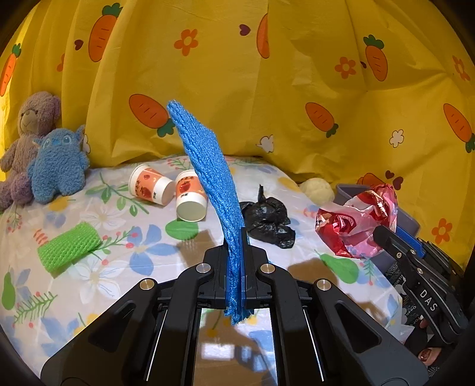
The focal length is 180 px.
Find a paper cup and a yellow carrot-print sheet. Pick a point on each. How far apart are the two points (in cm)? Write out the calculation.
Paper cup: pixel (192, 199), depth ≈ 29.5 cm
Yellow carrot-print sheet: pixel (347, 91), depth ≈ 49.1 cm
Difference across the image ≈ 60.2 cm
Depth difference = 49.1 - 29.5 = 19.6 cm
Distance = sqrt(difference across the image^2 + depth difference^2) = sqrt(60.2^2 + 19.6^2) = 63.3 cm
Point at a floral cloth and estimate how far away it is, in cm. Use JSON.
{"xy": [136, 235], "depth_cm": 26.8}
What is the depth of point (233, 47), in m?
0.326
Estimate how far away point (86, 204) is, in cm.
29.6
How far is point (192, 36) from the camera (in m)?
0.336
